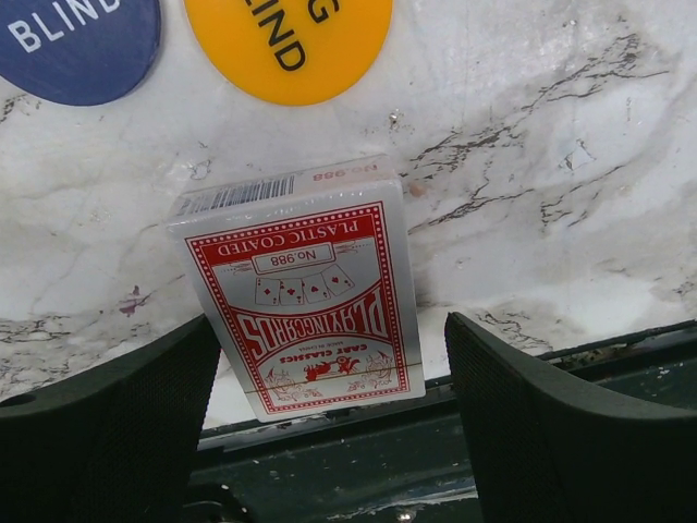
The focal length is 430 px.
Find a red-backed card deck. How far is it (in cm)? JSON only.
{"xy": [296, 258], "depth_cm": 12.0}
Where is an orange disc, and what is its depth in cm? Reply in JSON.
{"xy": [289, 51], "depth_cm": 10.6}
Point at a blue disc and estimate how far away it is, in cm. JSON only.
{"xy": [69, 51], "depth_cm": 10.3}
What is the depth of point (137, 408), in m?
0.091
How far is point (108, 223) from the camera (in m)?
0.132
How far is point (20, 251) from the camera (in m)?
0.136
